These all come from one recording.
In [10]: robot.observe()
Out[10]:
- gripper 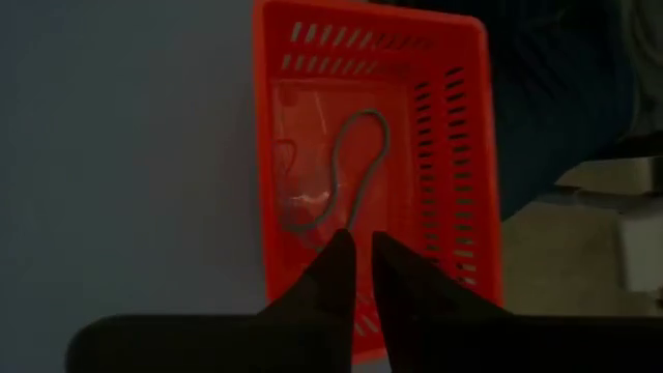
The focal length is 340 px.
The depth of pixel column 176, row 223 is 175 mm.
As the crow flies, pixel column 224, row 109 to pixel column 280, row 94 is 32 mm.
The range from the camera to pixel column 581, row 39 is 454 mm.
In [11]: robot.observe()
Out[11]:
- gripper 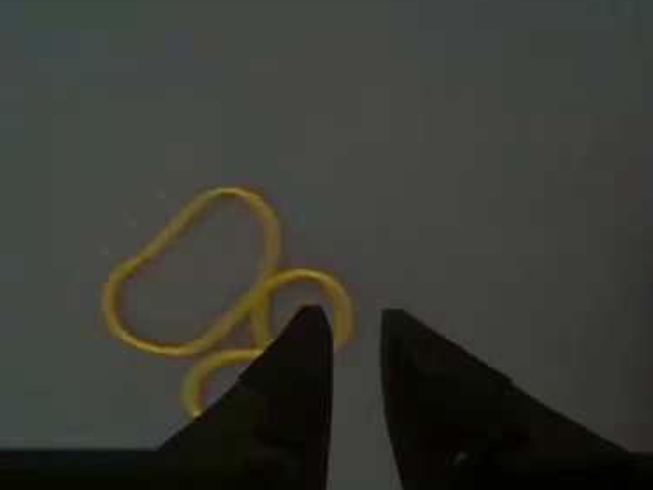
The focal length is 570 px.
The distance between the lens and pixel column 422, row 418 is 80 mm.
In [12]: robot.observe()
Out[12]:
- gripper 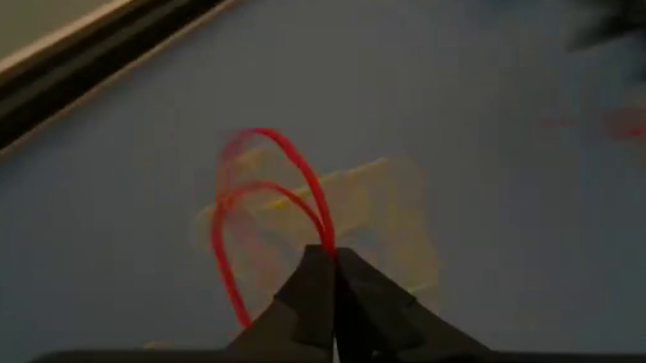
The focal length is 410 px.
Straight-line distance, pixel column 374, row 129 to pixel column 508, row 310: 135 mm.
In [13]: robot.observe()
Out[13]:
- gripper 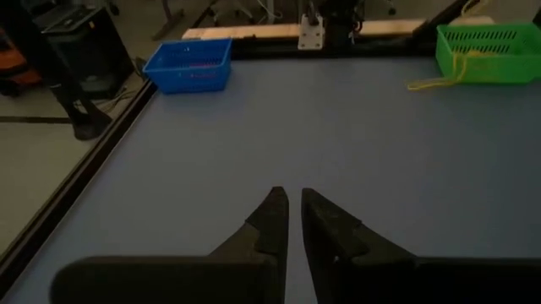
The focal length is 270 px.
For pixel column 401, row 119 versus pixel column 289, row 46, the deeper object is pixel column 289, row 46.
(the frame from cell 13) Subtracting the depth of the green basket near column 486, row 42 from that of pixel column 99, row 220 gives -166 mm.
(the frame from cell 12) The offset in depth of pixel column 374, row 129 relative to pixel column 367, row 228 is 38 mm.
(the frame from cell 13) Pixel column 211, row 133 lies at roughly 439 mm from the camera.
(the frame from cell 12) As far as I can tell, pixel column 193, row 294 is 181 mm from the camera.
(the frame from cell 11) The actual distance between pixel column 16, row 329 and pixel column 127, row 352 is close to 42 mm.
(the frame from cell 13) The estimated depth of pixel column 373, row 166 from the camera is 361 mm.
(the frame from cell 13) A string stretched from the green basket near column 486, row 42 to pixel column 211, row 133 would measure 532 mm.
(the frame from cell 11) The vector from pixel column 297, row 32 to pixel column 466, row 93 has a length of 63 mm.
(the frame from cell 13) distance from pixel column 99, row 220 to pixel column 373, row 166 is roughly 357 mm
